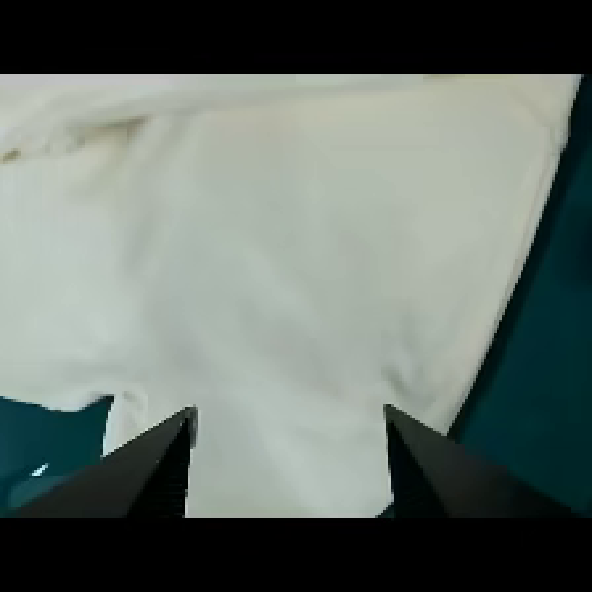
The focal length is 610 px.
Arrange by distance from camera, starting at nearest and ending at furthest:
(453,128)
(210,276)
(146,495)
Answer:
1. (146,495)
2. (453,128)
3. (210,276)

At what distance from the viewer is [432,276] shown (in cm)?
28.7

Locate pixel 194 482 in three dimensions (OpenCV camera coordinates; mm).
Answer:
(-41, 100, 394)

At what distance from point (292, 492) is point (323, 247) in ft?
0.468

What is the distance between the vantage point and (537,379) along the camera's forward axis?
10.73 inches

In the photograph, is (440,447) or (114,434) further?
(114,434)

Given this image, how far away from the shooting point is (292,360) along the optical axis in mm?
338

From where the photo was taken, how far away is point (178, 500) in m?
0.152

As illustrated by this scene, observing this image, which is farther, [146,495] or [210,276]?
[210,276]

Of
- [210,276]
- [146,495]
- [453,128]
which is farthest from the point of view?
[210,276]

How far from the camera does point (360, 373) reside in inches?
12.33

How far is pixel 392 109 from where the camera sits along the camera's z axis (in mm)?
278

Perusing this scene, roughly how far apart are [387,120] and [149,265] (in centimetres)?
18.2

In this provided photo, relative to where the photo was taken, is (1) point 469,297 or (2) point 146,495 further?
(1) point 469,297

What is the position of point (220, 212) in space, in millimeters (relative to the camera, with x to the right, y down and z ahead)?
(-21, -68, 352)

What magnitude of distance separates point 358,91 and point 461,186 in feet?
0.218

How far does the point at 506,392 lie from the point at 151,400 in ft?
0.733

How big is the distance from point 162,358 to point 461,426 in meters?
0.193

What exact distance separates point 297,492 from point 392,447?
0.205 meters

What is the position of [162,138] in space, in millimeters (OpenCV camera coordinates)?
(-57, -114, 363)

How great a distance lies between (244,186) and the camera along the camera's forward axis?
33.8 centimetres

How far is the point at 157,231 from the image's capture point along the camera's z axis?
384 millimetres

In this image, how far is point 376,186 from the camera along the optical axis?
29.2 centimetres
